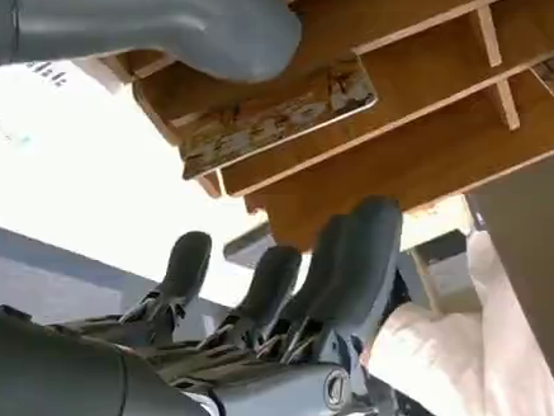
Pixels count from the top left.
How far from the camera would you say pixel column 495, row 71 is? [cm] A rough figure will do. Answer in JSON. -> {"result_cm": 17}
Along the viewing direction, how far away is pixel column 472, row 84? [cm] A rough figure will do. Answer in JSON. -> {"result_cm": 17}
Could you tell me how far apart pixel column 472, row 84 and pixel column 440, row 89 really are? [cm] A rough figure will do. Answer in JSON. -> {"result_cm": 1}
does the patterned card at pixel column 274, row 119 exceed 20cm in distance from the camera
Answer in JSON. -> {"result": false}
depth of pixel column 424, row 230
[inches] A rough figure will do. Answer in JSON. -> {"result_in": 24}
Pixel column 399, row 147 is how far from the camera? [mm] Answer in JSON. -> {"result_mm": 206}
